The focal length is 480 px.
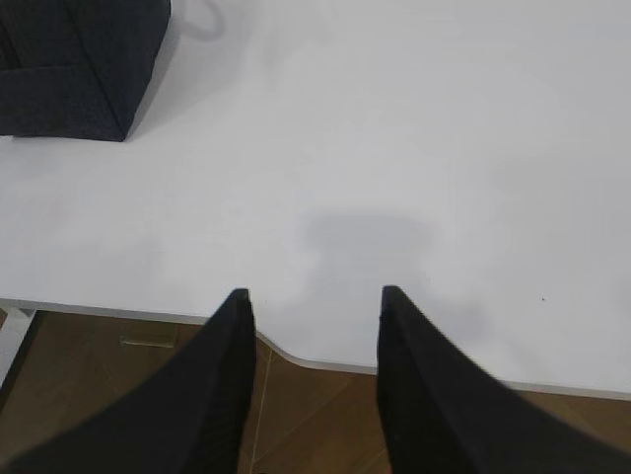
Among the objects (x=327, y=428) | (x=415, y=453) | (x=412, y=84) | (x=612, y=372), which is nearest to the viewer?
(x=415, y=453)

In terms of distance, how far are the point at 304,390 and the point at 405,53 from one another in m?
0.854

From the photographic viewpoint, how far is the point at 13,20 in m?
0.331

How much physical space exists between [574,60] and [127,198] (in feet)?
1.553

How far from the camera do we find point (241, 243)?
1.301ft

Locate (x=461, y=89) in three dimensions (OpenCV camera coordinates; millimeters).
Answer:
(147, -132, 497)

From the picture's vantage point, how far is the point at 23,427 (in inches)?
43.55

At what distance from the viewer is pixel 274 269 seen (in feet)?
1.254

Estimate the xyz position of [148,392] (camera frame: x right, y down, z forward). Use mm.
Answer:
(-26, 27, 76)

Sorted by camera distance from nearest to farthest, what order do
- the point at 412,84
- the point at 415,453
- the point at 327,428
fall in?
the point at 415,453 < the point at 412,84 < the point at 327,428

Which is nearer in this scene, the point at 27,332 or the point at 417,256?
the point at 417,256

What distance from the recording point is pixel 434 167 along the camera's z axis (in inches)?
17.25

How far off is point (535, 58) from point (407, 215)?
25.7cm

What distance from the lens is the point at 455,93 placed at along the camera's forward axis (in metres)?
0.494

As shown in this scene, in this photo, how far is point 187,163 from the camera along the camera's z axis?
44.7cm

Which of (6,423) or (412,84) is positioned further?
(6,423)

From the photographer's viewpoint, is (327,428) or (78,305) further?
(327,428)

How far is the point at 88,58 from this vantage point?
1.213 ft

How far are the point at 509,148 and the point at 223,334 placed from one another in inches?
16.32

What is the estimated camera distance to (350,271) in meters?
0.380

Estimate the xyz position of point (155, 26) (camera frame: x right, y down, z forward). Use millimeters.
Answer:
(-166, -197, 499)

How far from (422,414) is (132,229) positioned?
36.9cm

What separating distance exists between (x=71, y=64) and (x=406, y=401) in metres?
0.375
